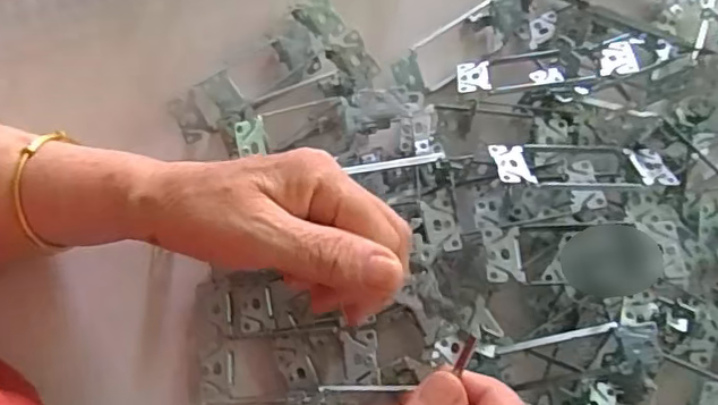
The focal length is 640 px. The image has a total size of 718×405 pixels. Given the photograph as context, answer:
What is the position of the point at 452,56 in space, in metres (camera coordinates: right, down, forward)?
(0.062, -0.102, 0.454)

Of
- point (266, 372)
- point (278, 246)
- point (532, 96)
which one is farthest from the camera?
point (532, 96)

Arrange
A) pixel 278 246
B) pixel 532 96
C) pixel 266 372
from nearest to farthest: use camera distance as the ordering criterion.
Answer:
pixel 278 246
pixel 266 372
pixel 532 96

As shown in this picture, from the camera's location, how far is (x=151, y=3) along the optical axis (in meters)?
0.430

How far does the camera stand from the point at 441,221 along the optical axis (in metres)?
0.395

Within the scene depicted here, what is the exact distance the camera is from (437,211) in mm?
395

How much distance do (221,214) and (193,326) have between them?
5.07 inches

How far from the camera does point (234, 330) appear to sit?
1.257 ft

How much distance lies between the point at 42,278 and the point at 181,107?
13.8cm

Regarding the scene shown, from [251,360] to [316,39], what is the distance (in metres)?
0.218

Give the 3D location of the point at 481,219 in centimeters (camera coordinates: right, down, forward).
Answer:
(7.4, 1.1, 41.2)

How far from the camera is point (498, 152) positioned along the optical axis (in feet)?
1.316

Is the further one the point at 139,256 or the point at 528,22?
the point at 528,22

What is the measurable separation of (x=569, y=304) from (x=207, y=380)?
22.2 cm

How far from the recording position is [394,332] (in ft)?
1.291

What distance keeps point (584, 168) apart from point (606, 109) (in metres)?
0.043

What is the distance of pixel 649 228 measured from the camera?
1.288 ft

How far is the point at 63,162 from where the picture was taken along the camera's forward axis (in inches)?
12.60

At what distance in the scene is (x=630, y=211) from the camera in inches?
15.87

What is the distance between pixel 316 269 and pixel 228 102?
0.183 meters

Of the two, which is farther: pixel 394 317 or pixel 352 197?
pixel 394 317

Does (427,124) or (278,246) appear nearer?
(278,246)

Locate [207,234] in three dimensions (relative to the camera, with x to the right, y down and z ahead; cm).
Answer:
(-7.0, 1.4, 28.4)
